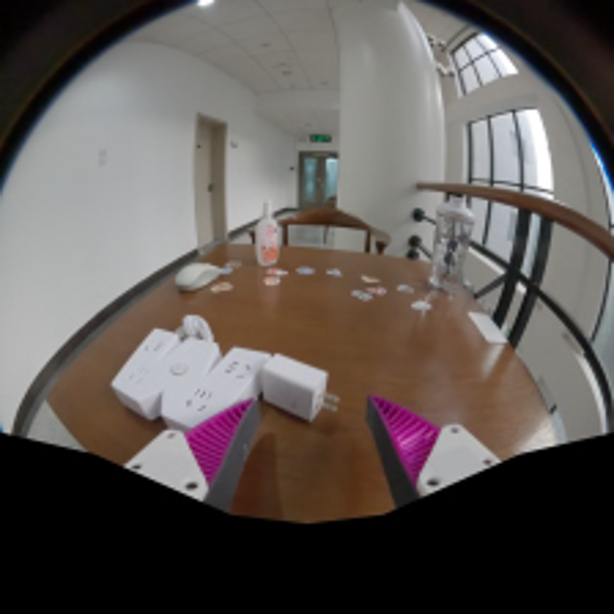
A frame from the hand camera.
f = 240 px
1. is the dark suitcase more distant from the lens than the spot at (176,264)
not visible
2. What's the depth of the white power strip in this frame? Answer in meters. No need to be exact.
0.20
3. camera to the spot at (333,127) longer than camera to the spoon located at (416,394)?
no spoon visible
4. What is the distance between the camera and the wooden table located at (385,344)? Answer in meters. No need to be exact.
0.32
